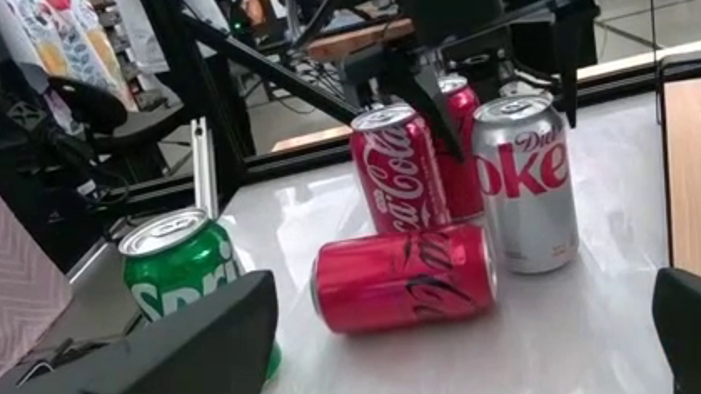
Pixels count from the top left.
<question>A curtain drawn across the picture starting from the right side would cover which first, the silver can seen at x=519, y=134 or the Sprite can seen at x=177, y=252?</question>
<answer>The silver can</answer>
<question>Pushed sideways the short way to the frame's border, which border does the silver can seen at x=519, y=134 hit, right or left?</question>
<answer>Right</answer>
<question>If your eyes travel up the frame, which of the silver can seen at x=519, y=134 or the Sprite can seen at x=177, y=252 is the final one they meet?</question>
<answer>The silver can</answer>
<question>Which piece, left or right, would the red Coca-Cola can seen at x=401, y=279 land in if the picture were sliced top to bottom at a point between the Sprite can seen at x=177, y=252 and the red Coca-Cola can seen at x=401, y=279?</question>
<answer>Right</answer>
